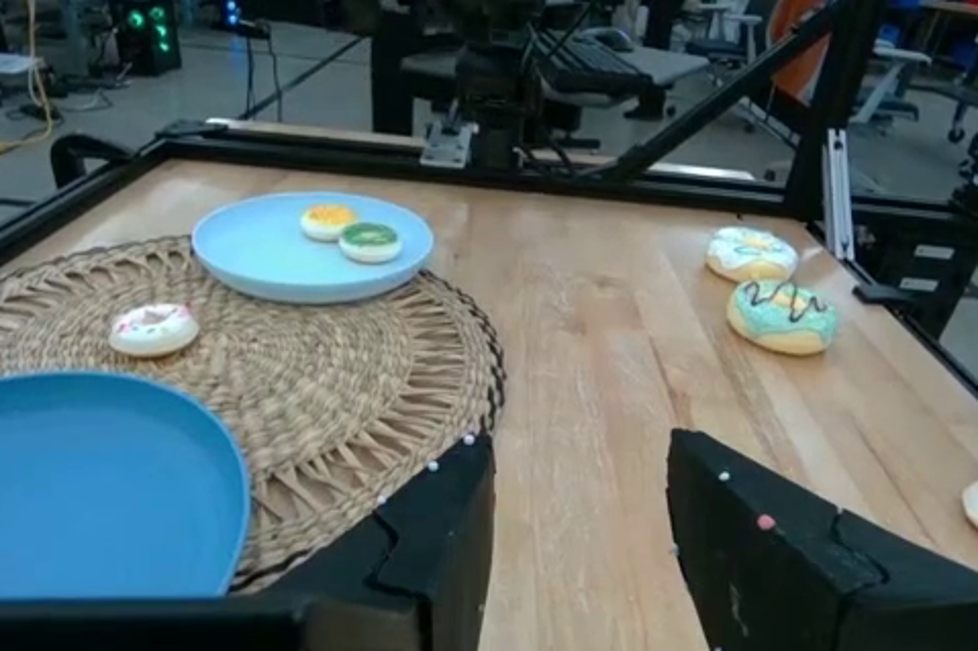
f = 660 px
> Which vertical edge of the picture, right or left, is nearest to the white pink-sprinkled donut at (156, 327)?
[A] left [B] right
[A] left
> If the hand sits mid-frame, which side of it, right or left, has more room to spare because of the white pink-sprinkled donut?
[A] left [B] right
[B] right
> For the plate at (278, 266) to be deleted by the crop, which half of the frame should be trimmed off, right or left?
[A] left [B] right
[A] left
